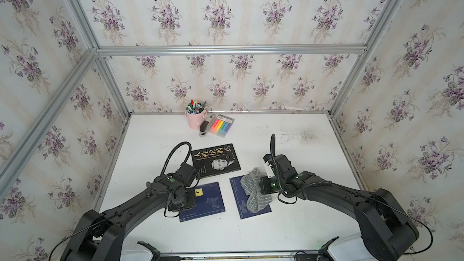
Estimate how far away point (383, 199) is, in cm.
46.4
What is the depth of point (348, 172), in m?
1.010
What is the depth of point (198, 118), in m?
1.108
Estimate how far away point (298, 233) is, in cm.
82.9
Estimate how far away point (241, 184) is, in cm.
92.8
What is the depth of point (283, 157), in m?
0.718
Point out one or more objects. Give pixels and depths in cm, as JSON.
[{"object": "pens in cup", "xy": [194, 107], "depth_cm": 112.8}, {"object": "colourful sticky notes pack", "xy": [221, 126], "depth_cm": 116.5}, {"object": "pink pen cup", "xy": [195, 120], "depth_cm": 112.7}, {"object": "black clip near cup", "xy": [202, 133], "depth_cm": 112.7}]
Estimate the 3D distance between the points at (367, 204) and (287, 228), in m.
0.446
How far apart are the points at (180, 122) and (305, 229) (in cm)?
78.9
